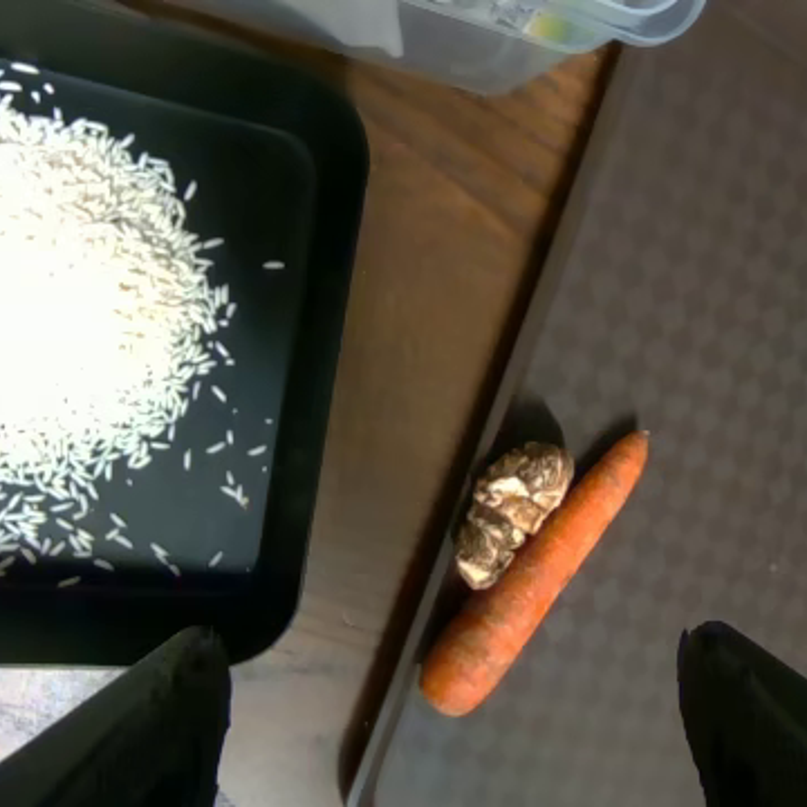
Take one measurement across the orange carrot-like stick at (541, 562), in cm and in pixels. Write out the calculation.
Physical size ≈ 13.3 cm
Edges: (433, 707), (639, 432)
Size in the image = √((639 - 433)² + (707 - 432)²) = 344 px
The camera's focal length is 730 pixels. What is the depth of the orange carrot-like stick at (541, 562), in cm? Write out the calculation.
Depth = focal length · physical size / size in the image = 730 · 13.3 / 344 = 28.2 cm
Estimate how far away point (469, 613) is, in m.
0.273
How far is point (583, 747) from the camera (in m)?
0.321
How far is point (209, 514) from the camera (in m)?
0.258
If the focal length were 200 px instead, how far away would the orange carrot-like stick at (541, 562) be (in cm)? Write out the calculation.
Depth = focal length · physical size / size in the image = 200 · 13.3 / 344 = 7.7 cm
